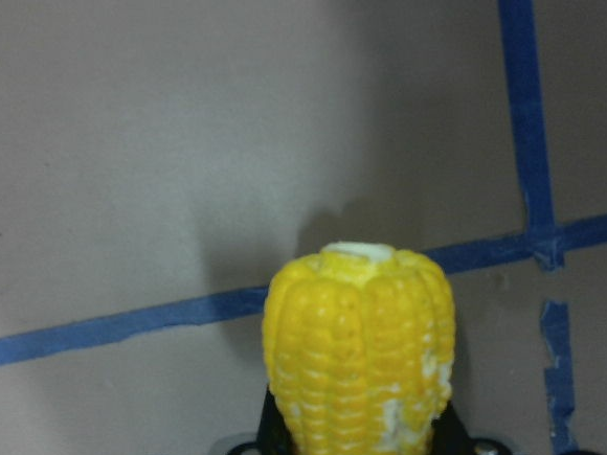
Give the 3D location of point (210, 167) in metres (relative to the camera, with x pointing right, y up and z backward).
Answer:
(-0.033, 0.021, -0.171)

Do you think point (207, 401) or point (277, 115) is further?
point (207, 401)

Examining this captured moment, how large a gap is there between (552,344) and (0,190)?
21.3 centimetres

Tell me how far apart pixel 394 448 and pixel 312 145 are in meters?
0.099

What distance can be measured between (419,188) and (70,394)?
0.159m

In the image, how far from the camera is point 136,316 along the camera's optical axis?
186 mm

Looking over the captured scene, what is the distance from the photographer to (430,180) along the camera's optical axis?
170mm

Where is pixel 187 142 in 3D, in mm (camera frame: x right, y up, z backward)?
(-40, 29, -169)

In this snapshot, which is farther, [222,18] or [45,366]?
[45,366]

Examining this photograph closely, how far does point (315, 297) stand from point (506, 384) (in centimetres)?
11.3

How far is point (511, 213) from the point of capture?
172 millimetres

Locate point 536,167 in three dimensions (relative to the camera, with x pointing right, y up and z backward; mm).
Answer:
(82, 21, -168)

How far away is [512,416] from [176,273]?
14.6cm

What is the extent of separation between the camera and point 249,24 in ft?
0.522

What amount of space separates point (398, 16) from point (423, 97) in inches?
1.08

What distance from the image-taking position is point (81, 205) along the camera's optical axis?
17.6 centimetres

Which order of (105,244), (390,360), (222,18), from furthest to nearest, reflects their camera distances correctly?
(105,244) → (222,18) → (390,360)

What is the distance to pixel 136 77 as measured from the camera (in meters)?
0.164

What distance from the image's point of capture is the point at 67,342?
0.621 ft

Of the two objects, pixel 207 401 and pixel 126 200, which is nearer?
pixel 126 200

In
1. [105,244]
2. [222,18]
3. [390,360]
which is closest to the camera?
[390,360]

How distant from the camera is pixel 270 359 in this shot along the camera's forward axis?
130mm

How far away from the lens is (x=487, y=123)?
6.49 inches
